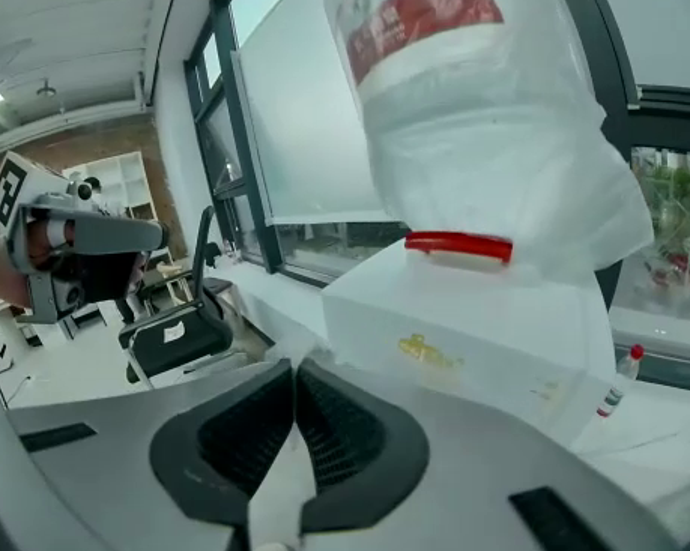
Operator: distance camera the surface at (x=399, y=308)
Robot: Approximately 22.6 centimeters
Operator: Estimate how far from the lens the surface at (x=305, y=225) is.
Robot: Approximately 137.9 centimeters
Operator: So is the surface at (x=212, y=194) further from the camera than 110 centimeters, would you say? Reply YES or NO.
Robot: YES
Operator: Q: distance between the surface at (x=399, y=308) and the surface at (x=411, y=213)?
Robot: Approximately 10.1 centimeters
